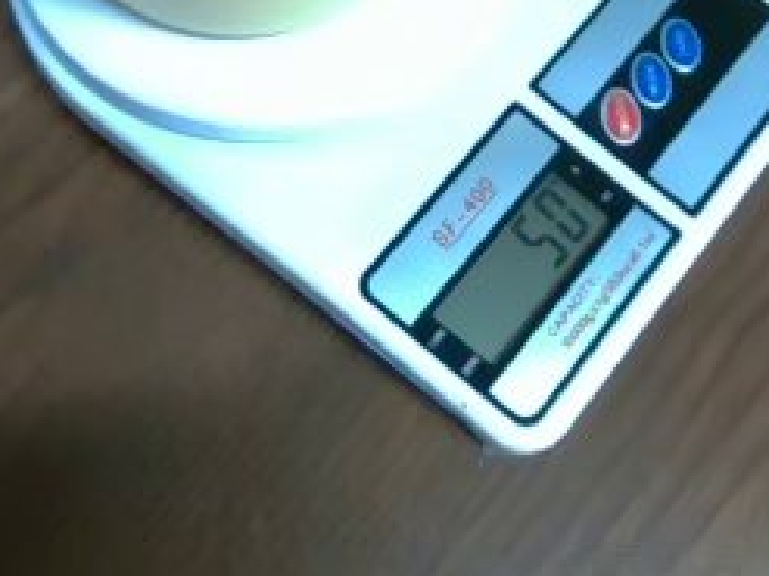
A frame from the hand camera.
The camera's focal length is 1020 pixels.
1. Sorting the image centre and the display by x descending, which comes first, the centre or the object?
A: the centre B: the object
B
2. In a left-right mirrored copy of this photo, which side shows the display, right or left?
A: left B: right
A
